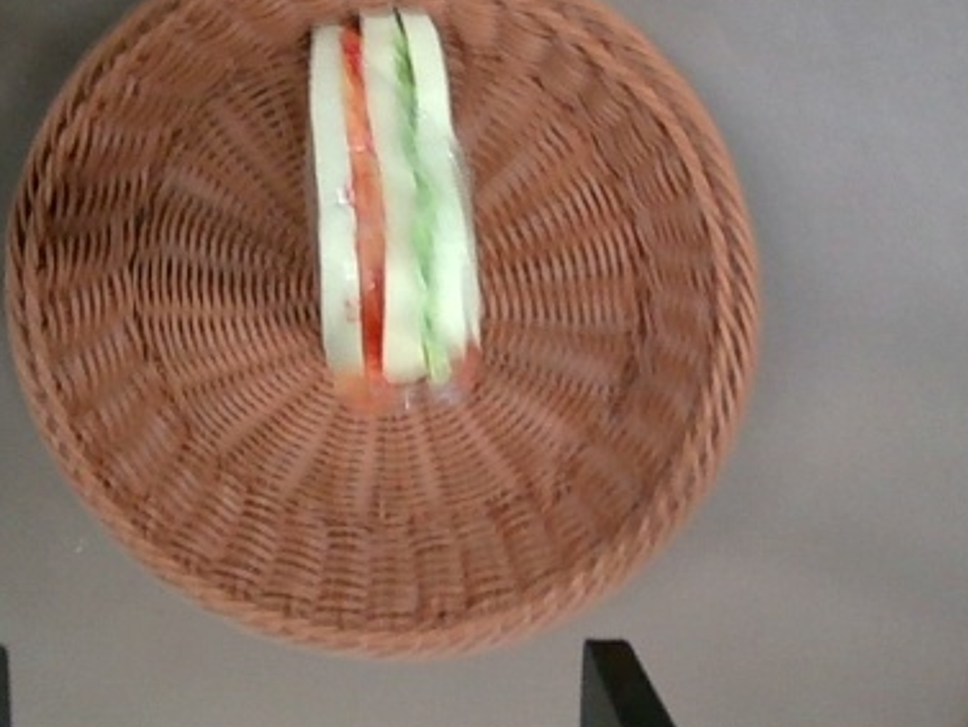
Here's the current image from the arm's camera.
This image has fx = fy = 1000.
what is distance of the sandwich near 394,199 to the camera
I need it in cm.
33.4 cm

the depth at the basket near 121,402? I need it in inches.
16.9 in

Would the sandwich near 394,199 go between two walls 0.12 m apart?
yes

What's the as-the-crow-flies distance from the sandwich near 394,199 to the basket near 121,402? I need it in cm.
17.5 cm

